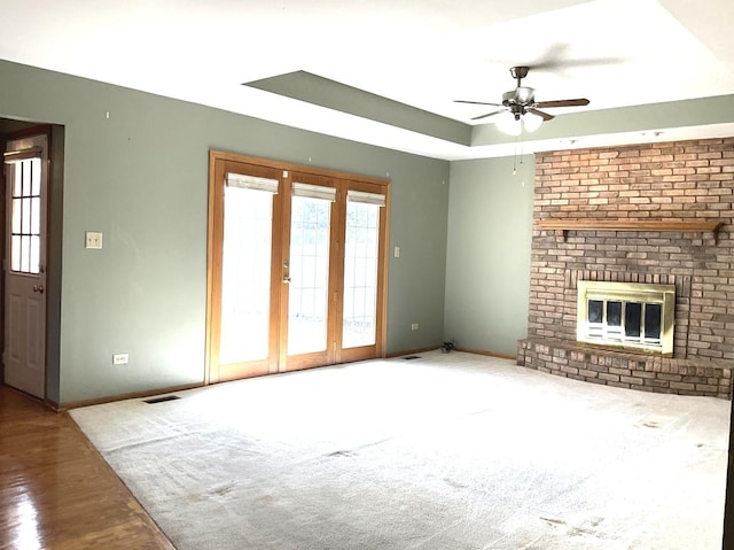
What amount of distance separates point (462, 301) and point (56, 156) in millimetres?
4802

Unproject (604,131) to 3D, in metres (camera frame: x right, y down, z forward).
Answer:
(2.22, -1.34, 5.80)

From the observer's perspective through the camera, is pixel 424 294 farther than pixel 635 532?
Yes

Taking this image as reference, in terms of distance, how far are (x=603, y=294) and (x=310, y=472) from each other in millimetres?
4157

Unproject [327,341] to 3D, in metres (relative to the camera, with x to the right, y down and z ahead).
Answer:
(-0.41, 0.68, 6.38)

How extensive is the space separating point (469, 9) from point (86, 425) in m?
3.45

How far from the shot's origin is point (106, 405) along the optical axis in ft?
15.1

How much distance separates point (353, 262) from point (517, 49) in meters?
3.00

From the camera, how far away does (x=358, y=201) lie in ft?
21.5

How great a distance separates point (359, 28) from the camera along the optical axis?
3.25 metres

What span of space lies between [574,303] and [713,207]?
1.63m

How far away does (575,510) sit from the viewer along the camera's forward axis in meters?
3.03

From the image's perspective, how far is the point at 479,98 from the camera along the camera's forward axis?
223 inches

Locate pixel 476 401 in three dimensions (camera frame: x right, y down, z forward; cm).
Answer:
(90, 104, 513)

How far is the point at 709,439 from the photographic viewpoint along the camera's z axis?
429 cm

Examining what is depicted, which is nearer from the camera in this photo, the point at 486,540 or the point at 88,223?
the point at 486,540

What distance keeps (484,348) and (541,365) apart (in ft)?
3.21

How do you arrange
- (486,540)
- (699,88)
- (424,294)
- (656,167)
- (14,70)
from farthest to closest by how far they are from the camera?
(424,294) → (656,167) → (699,88) → (14,70) → (486,540)

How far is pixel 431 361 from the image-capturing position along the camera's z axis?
271 inches

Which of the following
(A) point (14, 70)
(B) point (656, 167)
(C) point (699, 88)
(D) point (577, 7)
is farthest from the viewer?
(B) point (656, 167)

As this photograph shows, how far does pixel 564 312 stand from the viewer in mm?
6719

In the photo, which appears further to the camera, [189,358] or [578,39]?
[189,358]

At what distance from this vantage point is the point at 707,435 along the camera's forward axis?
14.3 feet
